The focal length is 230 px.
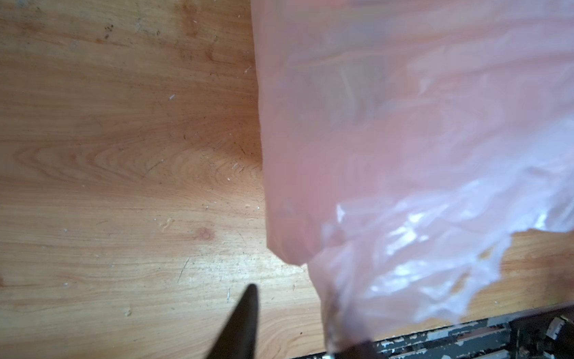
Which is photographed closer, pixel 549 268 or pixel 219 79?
pixel 219 79

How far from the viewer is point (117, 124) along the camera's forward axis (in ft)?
0.577

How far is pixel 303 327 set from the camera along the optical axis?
9.31 inches

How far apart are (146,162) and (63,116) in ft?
0.195

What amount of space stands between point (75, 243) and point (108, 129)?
8.2cm

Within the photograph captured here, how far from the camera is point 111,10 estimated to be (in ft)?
0.550

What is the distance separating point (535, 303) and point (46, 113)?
0.626 m

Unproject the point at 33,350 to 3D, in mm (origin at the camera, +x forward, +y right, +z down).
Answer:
(173, -178, 111)

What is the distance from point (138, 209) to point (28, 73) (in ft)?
0.367

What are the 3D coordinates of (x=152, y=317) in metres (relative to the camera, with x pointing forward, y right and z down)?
(0.194, -0.108, 0.103)

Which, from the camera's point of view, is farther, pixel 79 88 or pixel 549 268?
pixel 549 268

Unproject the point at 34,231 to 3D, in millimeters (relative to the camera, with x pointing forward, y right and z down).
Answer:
(167, -176, 33)

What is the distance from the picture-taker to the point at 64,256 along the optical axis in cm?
17.3

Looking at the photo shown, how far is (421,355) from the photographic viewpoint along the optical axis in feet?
0.958

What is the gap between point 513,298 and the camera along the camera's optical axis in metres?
0.338

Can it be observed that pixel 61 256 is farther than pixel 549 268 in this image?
No

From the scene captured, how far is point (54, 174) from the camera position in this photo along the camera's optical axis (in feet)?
0.548

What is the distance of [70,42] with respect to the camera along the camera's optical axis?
0.163 m

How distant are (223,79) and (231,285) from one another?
17.0 centimetres

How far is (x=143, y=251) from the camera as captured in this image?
189mm

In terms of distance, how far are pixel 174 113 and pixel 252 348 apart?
167 mm
